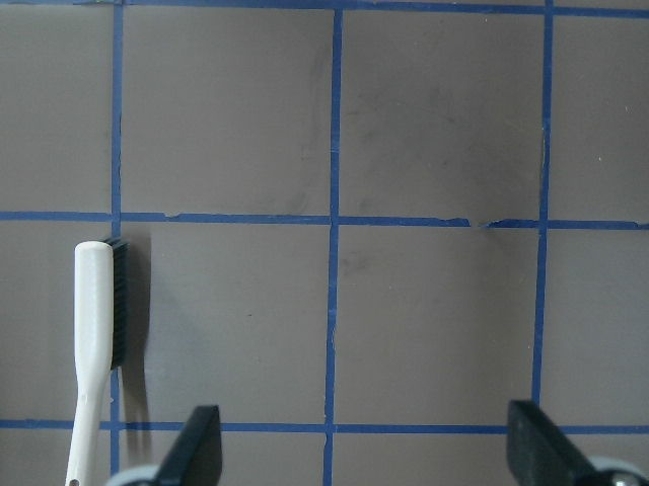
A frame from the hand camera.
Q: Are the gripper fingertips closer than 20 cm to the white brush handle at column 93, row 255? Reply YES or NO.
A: NO
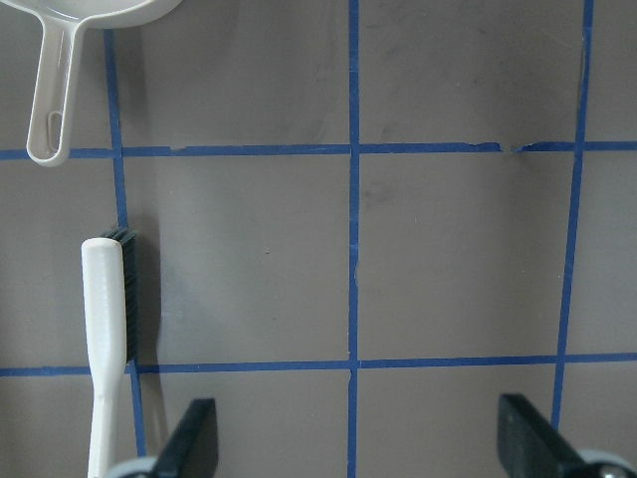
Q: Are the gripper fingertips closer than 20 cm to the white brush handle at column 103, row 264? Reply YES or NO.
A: NO
